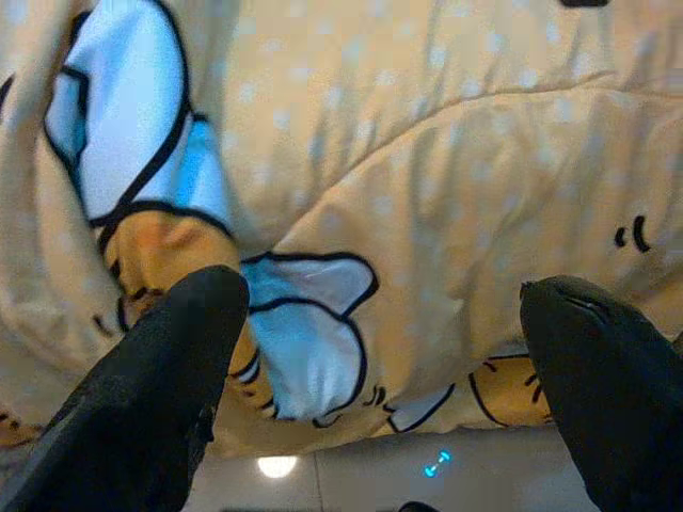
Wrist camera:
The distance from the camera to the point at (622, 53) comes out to 22.6 cm.
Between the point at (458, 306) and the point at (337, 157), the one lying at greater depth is the point at (458, 306).
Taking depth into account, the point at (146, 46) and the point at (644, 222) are 29.1 cm apart.
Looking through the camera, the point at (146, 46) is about 22.1 cm away.
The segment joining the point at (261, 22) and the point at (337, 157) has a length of 9.2 cm.
